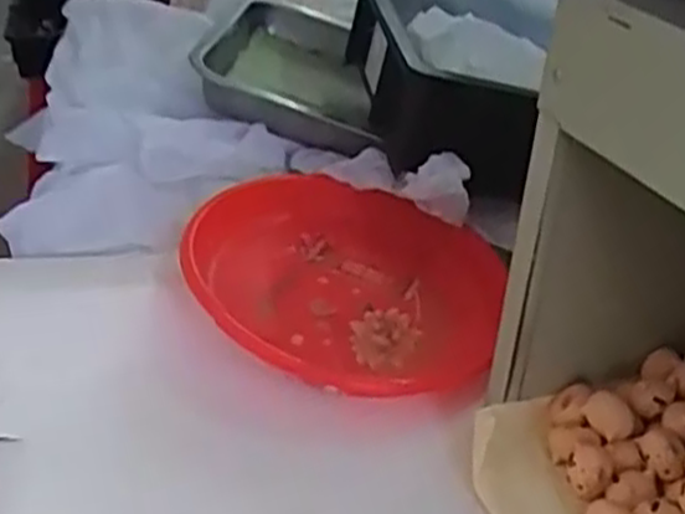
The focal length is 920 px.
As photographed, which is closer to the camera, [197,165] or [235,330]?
[235,330]

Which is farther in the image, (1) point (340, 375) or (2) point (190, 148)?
(2) point (190, 148)

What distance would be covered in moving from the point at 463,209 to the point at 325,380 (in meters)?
0.188

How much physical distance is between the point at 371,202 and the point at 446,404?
0.676ft

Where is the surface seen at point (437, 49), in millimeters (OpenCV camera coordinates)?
(73, -161, 708)

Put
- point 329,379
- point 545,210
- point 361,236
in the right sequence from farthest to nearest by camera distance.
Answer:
point 361,236 → point 329,379 → point 545,210

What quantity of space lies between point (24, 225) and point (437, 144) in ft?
1.185

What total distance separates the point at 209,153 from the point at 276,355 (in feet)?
0.765

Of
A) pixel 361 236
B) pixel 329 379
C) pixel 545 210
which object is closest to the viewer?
pixel 545 210

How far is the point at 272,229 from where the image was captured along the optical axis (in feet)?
2.379

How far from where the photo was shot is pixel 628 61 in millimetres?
477

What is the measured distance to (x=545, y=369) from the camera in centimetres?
55.0

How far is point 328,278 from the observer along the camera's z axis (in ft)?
2.231

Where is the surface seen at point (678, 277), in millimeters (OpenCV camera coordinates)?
(195, 12, 529)

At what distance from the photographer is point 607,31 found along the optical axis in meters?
0.453

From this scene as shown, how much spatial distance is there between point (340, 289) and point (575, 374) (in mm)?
185

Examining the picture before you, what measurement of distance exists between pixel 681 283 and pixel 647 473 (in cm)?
11.2

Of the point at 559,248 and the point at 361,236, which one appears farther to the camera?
the point at 361,236

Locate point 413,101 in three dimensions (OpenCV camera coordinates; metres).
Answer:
(0.054, -0.117, 0.691)

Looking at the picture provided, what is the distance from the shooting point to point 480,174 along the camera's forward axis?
0.690 m

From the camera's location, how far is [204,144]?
743mm

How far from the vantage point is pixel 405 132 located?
0.706 m

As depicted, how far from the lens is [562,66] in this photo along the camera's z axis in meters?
0.461
